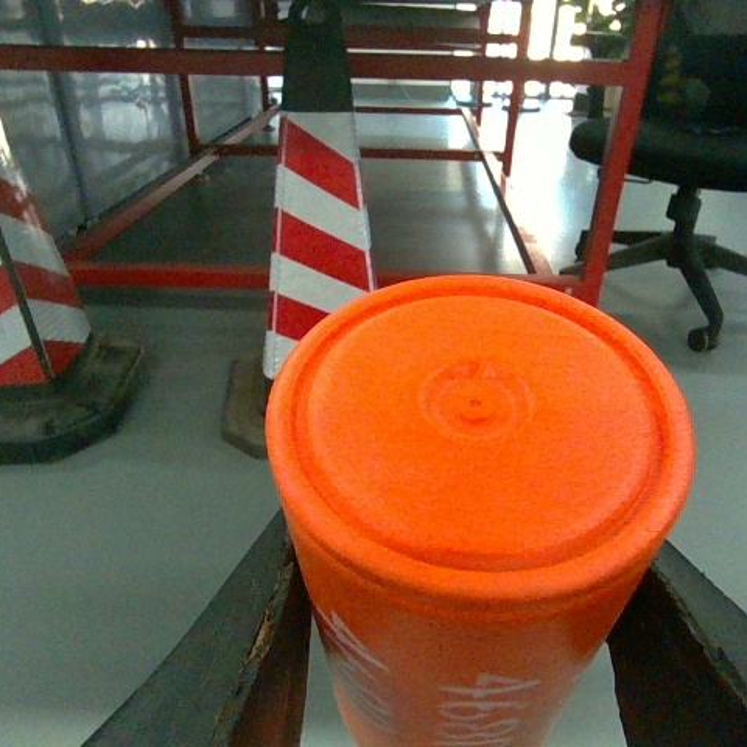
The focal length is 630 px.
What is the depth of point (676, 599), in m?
0.071
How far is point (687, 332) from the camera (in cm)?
148.7
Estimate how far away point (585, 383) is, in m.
0.069
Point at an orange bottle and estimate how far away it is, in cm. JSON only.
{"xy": [483, 500], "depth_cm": 6.2}
